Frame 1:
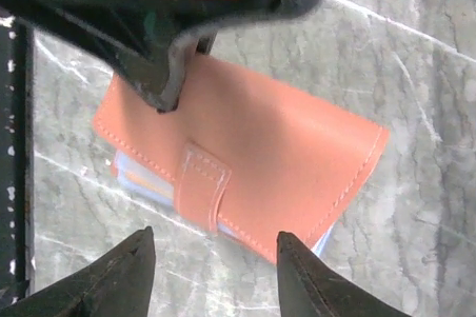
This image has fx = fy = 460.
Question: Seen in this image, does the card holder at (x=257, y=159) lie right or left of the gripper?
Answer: Right

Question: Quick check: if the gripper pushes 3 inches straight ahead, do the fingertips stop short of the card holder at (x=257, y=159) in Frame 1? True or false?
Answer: False

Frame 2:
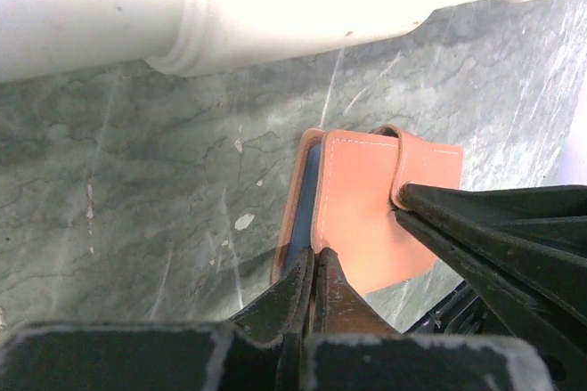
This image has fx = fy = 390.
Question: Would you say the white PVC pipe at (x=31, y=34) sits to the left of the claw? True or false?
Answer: True

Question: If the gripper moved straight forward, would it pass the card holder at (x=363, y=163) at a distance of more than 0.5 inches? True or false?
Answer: True

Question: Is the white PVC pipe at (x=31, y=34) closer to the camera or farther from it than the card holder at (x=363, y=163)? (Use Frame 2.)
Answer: Closer

